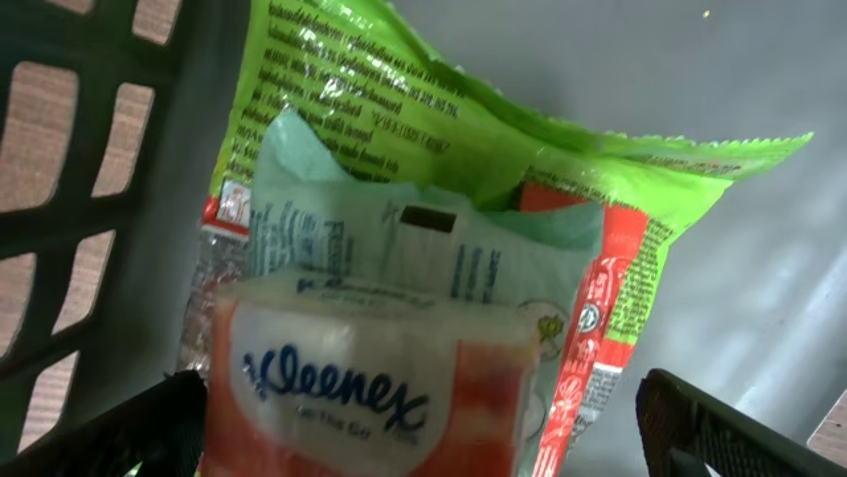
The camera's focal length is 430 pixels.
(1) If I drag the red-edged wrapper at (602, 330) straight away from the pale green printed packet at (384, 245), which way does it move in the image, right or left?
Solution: right
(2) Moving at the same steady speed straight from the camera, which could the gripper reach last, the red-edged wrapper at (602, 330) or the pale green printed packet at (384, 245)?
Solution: the red-edged wrapper
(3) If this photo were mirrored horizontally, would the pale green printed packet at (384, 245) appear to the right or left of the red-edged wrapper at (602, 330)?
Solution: right
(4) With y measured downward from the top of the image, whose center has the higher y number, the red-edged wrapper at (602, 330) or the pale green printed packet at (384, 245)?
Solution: the red-edged wrapper
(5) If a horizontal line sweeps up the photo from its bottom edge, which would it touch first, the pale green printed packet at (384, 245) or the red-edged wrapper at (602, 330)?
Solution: the red-edged wrapper
